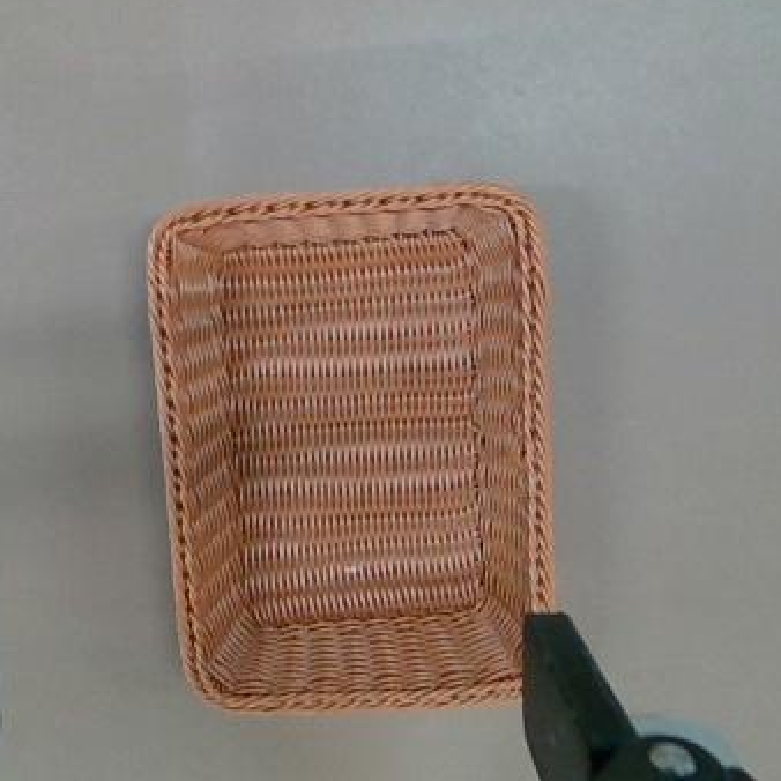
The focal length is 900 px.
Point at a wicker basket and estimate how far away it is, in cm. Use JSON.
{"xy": [352, 336], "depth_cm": 60.2}
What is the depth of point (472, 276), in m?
0.588
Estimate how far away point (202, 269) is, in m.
0.591
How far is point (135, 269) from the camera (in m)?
0.604
